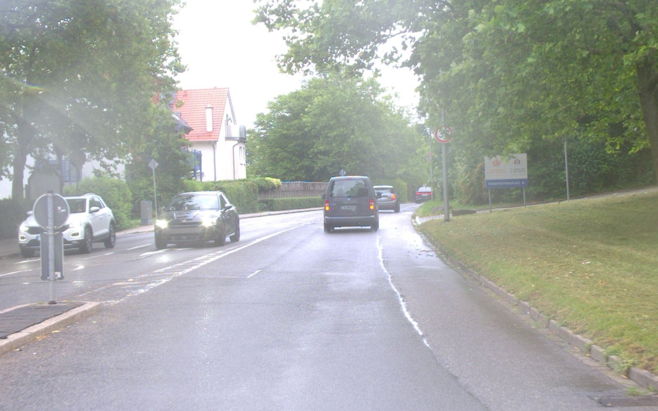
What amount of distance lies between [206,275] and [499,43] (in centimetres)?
620

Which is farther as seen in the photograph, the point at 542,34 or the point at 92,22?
the point at 92,22

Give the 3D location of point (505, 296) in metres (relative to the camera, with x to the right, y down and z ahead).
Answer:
(2.37, 1.21, 18.15)

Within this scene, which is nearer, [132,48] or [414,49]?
[414,49]

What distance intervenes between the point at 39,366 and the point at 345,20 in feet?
50.5

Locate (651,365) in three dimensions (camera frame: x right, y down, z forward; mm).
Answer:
(2538, 1253, 10606)

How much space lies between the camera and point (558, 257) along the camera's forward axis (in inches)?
889

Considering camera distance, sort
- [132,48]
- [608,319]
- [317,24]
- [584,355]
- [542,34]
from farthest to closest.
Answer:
[132,48]
[317,24]
[542,34]
[608,319]
[584,355]

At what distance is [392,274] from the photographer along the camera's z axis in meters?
23.1

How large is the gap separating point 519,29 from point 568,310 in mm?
7624

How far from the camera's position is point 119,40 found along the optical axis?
139ft

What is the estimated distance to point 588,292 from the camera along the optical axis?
1573 centimetres

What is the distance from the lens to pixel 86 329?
46.5ft

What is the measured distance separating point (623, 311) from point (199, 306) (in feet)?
18.5

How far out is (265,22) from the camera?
95.7 feet

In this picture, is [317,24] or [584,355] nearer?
[584,355]

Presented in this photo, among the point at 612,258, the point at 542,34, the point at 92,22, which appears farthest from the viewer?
the point at 92,22

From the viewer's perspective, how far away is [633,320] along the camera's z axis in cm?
1292

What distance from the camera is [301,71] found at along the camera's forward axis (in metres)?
29.3

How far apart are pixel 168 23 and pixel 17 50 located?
4.65 meters

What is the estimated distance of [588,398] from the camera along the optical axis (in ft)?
32.0

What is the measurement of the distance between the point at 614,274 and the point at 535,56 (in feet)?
20.1

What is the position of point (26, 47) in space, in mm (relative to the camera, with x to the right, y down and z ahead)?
(-9624, -4995, 42936)
